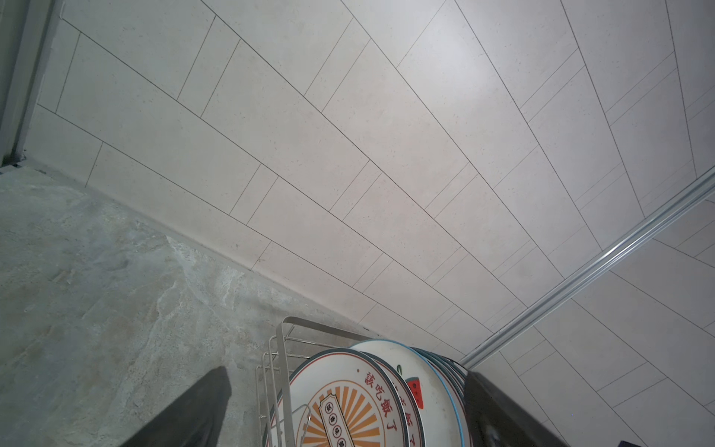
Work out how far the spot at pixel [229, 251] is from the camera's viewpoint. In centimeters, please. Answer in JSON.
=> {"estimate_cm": 53.6}
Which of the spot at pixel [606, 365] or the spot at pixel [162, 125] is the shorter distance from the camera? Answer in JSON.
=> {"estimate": "spot at pixel [162, 125]"}
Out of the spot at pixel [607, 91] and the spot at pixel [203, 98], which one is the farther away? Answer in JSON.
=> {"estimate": "spot at pixel [607, 91]"}
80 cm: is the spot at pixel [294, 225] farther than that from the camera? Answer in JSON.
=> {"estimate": false}
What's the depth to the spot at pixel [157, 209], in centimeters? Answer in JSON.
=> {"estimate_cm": 46.9}
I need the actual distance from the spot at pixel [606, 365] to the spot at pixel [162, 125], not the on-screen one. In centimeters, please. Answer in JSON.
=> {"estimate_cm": 112.4}
